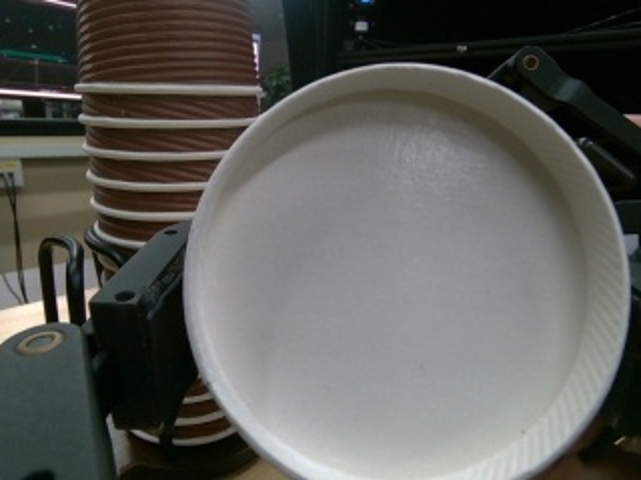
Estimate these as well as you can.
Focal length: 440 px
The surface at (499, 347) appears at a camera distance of 0.088 meters.
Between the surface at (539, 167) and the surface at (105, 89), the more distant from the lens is the surface at (105, 89).
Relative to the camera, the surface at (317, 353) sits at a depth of 0.089 meters.
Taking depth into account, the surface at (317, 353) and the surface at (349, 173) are 0.038 meters apart.
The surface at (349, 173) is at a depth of 0.093 meters.
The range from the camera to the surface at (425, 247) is 0.093 meters.
